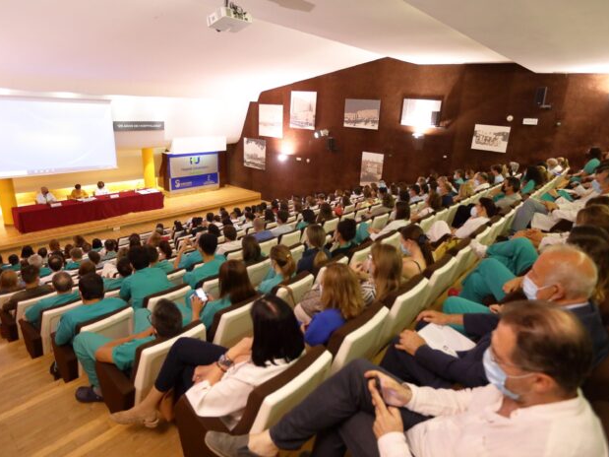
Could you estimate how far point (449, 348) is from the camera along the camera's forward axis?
225 centimetres

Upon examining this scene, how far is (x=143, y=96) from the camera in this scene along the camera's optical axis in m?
12.2

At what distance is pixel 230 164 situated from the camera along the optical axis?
684 inches

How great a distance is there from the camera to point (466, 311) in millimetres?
2731

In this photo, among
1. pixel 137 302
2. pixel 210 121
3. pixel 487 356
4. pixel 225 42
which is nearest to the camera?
pixel 487 356

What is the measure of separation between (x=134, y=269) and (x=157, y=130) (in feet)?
33.5

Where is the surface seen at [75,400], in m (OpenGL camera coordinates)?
(-1.81, -1.36, -2.98)

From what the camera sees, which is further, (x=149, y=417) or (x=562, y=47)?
(x=562, y=47)

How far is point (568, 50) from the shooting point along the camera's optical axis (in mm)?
5616

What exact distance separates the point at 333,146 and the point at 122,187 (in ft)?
27.6

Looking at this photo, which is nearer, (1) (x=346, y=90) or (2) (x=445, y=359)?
(2) (x=445, y=359)

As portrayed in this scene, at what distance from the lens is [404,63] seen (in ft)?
36.6

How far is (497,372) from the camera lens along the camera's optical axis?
1341mm

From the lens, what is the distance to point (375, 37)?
7.04 meters

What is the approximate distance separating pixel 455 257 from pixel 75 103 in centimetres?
1158

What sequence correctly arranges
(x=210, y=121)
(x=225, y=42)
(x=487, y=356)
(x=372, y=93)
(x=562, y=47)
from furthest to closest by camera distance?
(x=210, y=121) > (x=372, y=93) > (x=225, y=42) > (x=562, y=47) > (x=487, y=356)

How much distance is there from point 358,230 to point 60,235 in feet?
30.3

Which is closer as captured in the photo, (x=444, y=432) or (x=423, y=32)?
(x=444, y=432)

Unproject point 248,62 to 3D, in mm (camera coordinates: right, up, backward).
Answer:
(-1562, 4622, -10510)

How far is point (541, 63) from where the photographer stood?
23.9 feet

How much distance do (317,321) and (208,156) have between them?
48.8 ft

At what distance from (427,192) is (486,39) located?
11.7 feet

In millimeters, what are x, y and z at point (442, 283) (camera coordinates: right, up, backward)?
(1181, -468, -3229)
